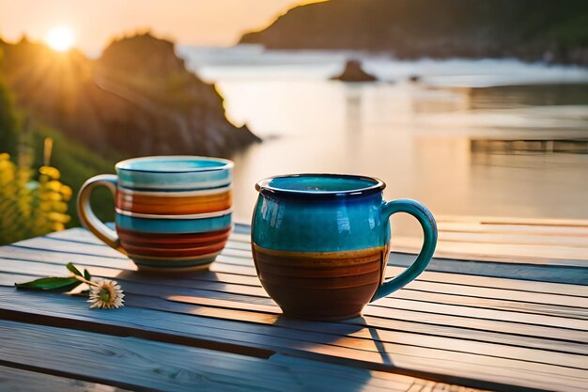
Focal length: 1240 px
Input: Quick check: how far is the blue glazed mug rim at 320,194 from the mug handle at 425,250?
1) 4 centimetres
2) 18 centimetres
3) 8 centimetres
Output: 3)
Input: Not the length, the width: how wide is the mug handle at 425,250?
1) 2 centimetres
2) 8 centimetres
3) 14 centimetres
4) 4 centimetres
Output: 4)
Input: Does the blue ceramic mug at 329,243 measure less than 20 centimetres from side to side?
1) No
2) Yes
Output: 2)
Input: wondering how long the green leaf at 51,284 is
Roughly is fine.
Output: 5 centimetres
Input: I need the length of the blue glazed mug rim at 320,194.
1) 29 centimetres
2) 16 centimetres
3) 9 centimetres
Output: 3)
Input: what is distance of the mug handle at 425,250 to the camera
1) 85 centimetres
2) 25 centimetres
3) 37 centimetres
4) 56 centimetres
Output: 1)
